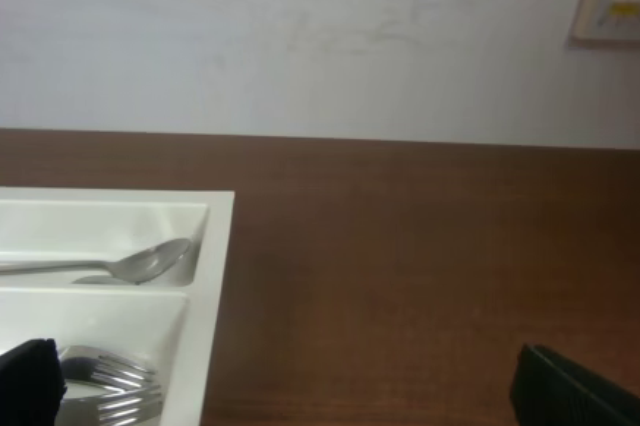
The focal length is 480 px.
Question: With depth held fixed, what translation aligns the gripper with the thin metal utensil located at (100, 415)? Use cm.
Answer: Approximately 10 cm to the left and 15 cm down.

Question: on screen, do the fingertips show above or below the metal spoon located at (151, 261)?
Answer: The fingertips appear below the metal spoon located at (151, 261) in the frame.

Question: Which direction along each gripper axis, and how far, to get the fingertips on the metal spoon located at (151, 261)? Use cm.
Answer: In the end effector's own frame, reaching the metal spoon located at (151, 261) takes a move of 10 cm to the left, 13 cm down and 24 cm forward.

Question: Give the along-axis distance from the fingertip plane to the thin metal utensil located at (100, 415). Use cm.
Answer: Something like 11 cm.

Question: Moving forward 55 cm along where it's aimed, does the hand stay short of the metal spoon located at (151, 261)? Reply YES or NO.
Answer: NO.

